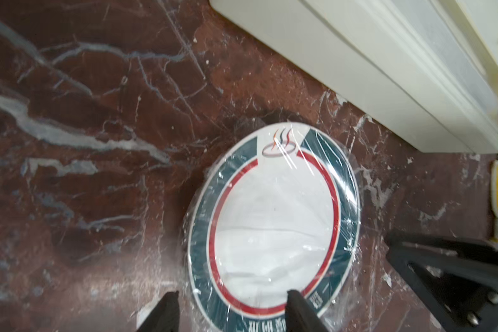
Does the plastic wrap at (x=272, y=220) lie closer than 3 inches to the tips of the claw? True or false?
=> False.
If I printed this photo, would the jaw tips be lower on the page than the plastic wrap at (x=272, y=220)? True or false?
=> True.
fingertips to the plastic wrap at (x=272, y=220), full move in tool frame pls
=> Right: 1.4 inches, down: 1.1 inches, forward: 3.8 inches.
